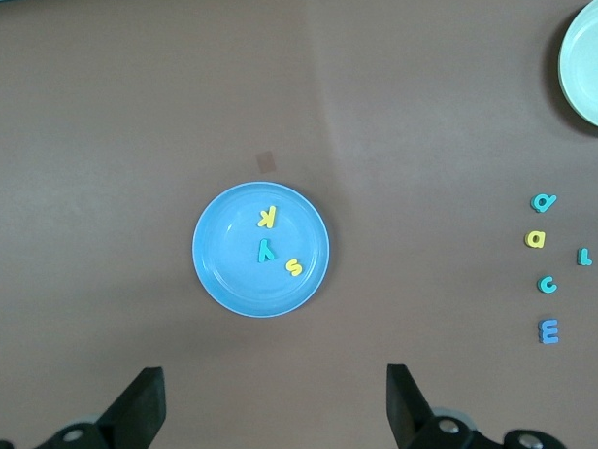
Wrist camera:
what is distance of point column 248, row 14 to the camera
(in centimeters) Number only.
54.7
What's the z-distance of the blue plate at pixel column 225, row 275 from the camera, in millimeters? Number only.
564
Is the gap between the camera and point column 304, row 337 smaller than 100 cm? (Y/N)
Y.
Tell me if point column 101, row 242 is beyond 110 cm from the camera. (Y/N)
N.
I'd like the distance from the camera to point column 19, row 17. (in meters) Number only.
0.553
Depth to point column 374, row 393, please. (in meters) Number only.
0.580
